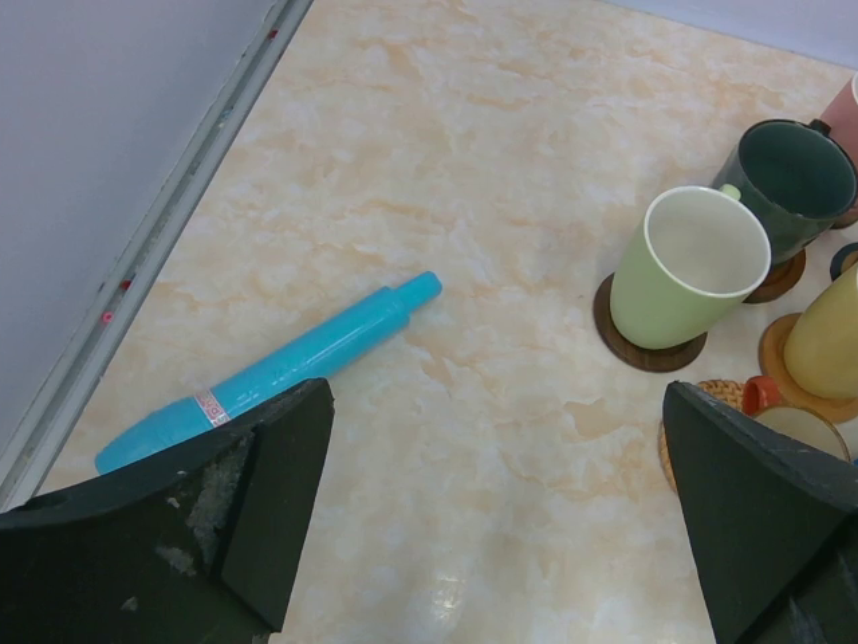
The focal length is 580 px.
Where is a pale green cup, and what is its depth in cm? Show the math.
Location: (691, 264)
Edges: (618, 331), (743, 206)
Apparent size = √((743 − 618)² + (331 − 206)²) = 177 px
Physical size ≈ 11.6 cm
Distance from the camera = focal length × physical size ÷ apparent size = 580 × 11.6 ÷ 177 = 38.0 cm
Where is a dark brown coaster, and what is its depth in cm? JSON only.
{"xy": [646, 352], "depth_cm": 42.6}
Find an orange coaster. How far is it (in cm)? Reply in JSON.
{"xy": [787, 369], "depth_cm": 43.3}
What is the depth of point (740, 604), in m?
0.102
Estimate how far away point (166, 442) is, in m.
0.322
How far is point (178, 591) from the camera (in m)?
0.080
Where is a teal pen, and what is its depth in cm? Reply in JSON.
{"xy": [278, 369], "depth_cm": 35.9}
